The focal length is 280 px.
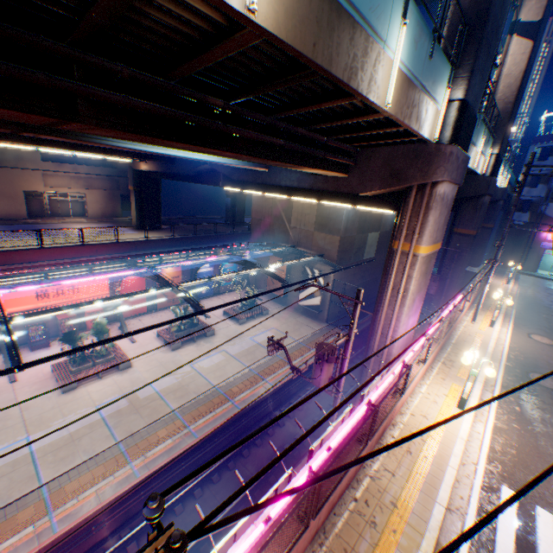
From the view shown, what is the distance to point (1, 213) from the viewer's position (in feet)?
105

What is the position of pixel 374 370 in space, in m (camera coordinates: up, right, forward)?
(-5.15, 5.39, 15.20)

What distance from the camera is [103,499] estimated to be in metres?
11.5

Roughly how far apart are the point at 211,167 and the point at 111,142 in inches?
415

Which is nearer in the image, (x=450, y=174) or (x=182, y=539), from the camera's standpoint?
(x=182, y=539)

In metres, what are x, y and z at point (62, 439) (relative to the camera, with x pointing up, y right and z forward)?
(-8.14, -10.69, 13.82)

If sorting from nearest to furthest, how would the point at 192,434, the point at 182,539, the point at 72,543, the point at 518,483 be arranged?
the point at 182,539 → the point at 518,483 → the point at 72,543 → the point at 192,434

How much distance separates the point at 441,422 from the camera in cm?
253

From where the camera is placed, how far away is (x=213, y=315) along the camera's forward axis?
91.0 ft

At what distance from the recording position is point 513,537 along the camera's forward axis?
21.4 ft

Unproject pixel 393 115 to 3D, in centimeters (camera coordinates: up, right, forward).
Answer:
(474, 344, 813)

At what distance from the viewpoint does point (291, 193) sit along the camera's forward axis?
17906mm

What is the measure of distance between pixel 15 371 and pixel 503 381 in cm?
1897

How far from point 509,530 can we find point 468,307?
16.2 m

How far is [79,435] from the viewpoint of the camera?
46.4ft

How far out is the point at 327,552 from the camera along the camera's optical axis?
18.8ft

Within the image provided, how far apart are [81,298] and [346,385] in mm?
21981

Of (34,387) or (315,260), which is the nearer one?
(34,387)

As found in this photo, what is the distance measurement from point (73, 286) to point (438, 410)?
24561 millimetres

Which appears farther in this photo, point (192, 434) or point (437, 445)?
point (192, 434)

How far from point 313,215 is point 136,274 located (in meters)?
16.8

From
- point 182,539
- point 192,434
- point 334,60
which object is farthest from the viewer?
point 192,434

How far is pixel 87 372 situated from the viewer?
17.6m
